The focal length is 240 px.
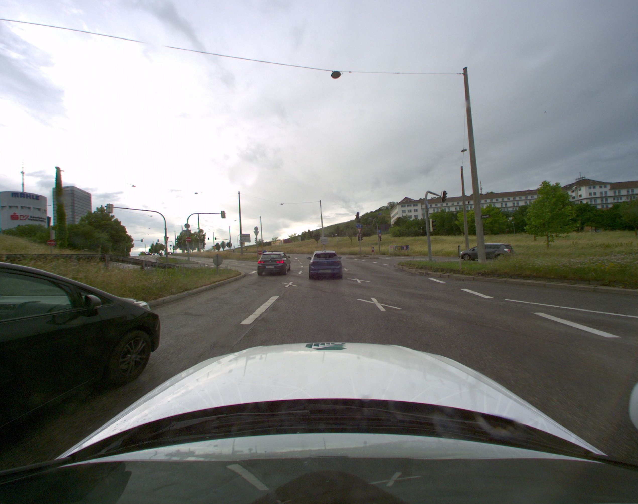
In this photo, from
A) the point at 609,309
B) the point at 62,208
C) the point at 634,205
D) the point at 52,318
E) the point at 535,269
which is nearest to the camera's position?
the point at 52,318

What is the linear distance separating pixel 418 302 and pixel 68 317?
703 cm

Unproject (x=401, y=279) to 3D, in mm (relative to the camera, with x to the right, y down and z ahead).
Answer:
(3931, 1301, 11537)

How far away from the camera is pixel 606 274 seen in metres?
8.06

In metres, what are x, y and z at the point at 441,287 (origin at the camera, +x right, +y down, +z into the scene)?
(4.66, 1.33, 9.23)

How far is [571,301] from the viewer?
6519mm

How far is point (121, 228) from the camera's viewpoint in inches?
2220

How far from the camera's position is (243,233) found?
1733 inches

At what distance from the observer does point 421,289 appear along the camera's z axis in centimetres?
884

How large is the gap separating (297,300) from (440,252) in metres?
29.7

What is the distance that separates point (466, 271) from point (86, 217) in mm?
69761

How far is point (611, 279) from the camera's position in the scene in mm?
7939

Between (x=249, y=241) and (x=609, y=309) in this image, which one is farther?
(x=249, y=241)

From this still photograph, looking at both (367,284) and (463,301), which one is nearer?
(463,301)

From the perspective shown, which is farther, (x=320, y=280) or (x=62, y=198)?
(x=62, y=198)

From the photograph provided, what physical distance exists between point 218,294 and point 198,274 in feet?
17.3

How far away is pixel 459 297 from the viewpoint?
7515 mm

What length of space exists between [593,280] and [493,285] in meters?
2.89

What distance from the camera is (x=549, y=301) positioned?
657 cm

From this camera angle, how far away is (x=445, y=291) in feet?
28.0

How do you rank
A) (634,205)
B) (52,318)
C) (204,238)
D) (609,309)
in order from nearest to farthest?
(52,318) < (609,309) < (634,205) < (204,238)

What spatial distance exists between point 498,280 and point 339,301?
732 centimetres

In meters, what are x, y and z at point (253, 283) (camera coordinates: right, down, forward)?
(-3.10, 1.47, 11.53)
